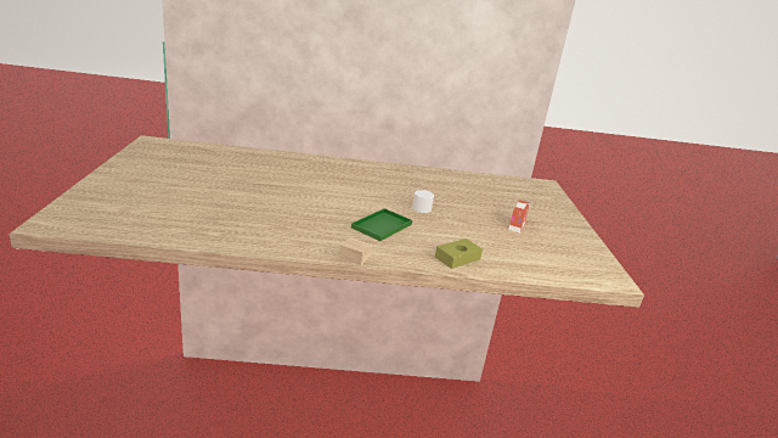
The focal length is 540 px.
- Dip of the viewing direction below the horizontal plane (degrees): 26°
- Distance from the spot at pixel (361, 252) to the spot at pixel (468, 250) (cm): 20.2 cm
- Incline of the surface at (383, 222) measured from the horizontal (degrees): 0°
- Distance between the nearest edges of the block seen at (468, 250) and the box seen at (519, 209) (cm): 15.0 cm
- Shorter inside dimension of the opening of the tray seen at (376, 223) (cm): 6.8 cm
